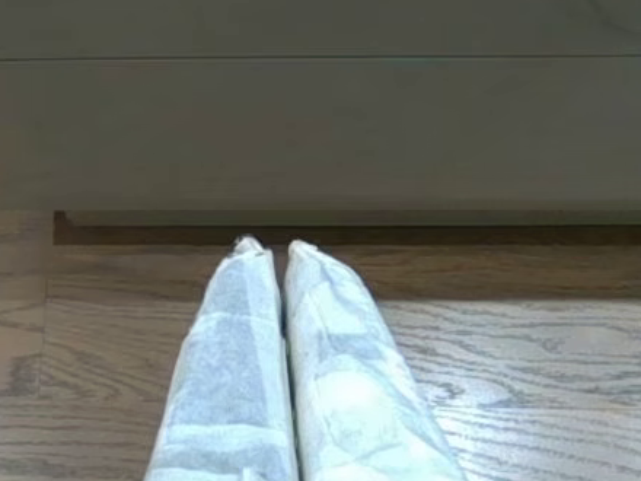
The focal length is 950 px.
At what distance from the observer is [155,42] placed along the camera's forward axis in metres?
0.594

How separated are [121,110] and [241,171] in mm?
131

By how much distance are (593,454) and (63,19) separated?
604 millimetres

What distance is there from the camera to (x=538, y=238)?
95.8 cm

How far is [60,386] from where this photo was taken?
2.816 feet

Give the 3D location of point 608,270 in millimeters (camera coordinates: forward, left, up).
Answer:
(954, -270, -31)

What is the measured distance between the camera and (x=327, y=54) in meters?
0.615

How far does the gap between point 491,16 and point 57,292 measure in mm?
499

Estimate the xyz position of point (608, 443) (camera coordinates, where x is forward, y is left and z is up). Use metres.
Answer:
(0.887, -0.256, -0.186)

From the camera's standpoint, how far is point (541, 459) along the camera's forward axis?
0.876 m

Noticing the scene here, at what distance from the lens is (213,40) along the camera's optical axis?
594 millimetres

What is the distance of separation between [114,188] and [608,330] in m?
0.479

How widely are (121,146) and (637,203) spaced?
1.437 feet

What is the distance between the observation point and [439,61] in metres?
0.629

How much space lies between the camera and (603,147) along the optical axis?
75.6 cm

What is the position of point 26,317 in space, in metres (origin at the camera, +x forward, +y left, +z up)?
(0.882, 0.283, -0.073)

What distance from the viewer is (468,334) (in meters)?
0.916
